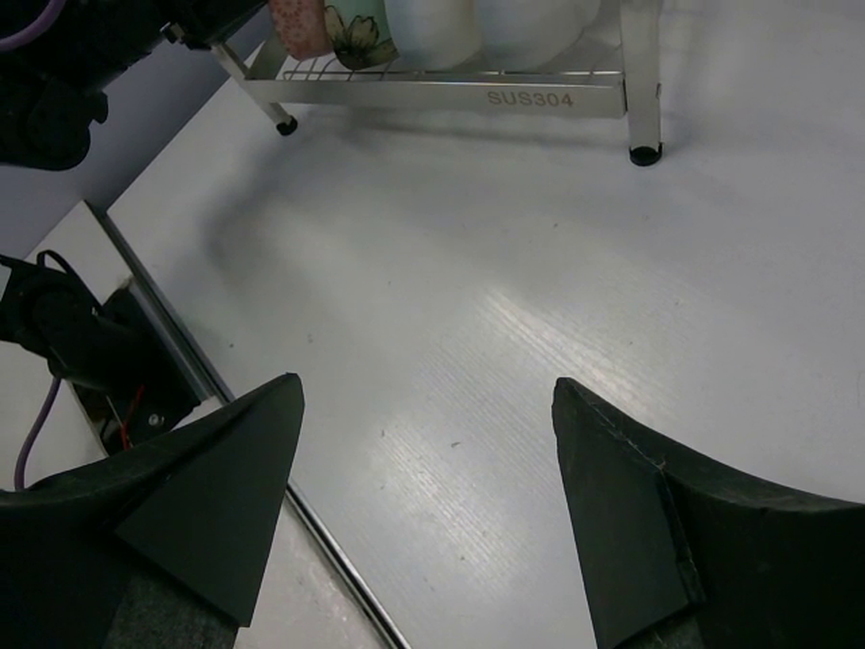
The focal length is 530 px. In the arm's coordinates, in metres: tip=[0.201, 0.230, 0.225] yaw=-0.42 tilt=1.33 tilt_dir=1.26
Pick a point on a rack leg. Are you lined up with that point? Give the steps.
Rack leg: at (638, 19)
Spot straight below the gripper: (573, 488)
Offset right in the picture ≈ 0.082 m
Offset up in the picture ≈ 0.235 m
Picture right, in the arm's axes = (cos(yaw), sin(yaw)) = (cos(-0.42), sin(-0.42)) = (0.913, -0.408)
Picture up, in the arm's axes = (-sin(yaw), cos(yaw)) = (0.408, 0.913)
Move = offset right * picture right + offset up * picture up = 0.082 * (0.913, -0.408) + 0.235 * (0.408, 0.913) = (0.171, 0.181) m
Target = tip + move = (0.201, 0.230) + (0.171, 0.181) = (0.372, 0.411) m
Distance to move = sqrt(0.171^2 + 0.181^2) = 0.249 m
Lined up (within 0.02 m)? 0.249 >= 0.02, so no
